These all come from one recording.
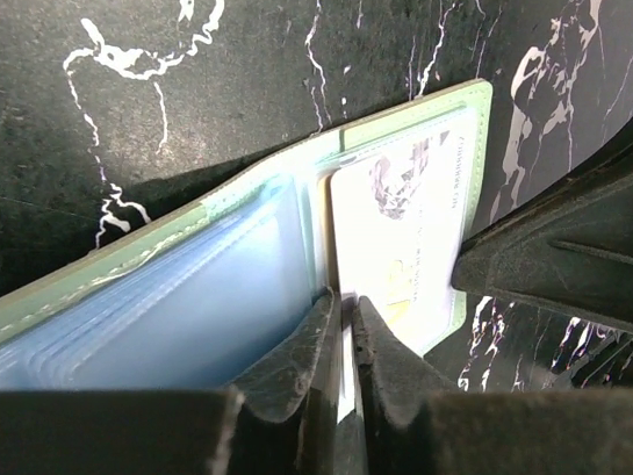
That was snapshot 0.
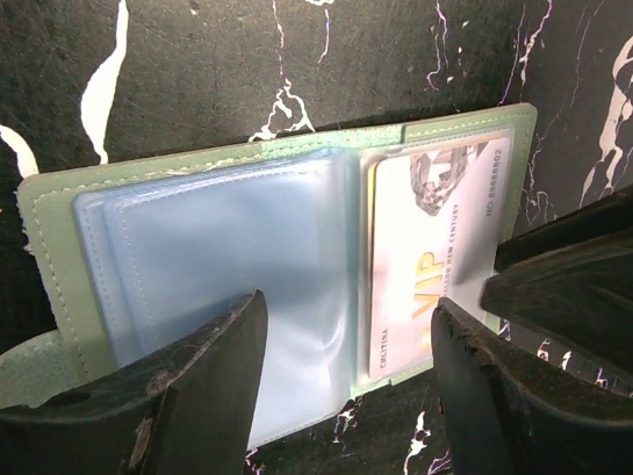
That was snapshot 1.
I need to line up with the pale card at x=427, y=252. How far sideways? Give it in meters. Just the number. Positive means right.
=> +0.029
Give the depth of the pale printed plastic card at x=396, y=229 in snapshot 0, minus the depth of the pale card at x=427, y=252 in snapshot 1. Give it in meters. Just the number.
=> -0.023
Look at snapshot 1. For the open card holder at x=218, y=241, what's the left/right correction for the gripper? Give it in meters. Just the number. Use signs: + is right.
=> -0.034
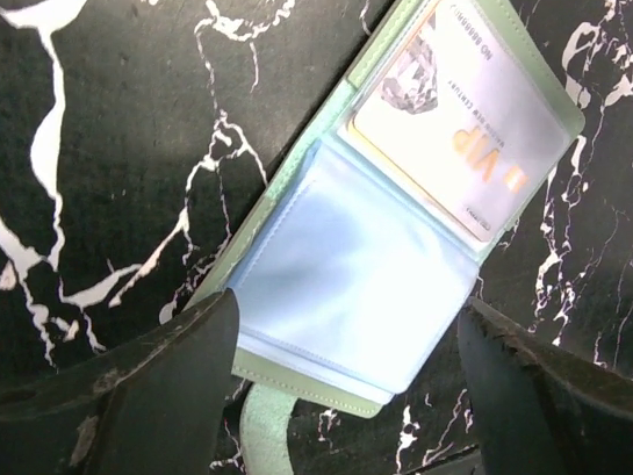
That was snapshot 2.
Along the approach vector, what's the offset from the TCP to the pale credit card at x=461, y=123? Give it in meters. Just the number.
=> 0.068
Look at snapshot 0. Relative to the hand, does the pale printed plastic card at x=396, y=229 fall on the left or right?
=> right
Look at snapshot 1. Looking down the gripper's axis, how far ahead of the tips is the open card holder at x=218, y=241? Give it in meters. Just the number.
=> 0.006
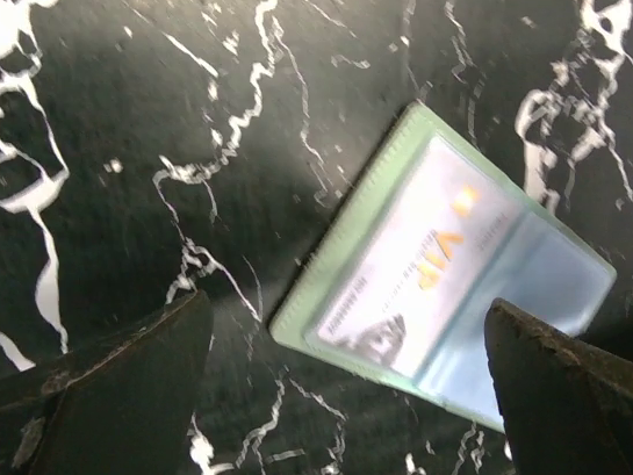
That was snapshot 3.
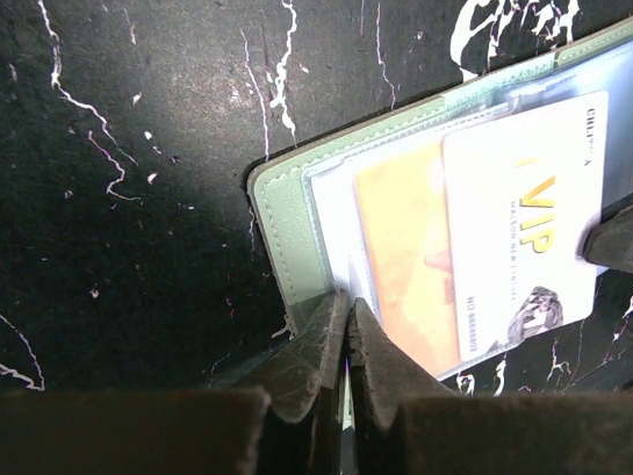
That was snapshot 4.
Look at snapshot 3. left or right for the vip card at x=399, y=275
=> right
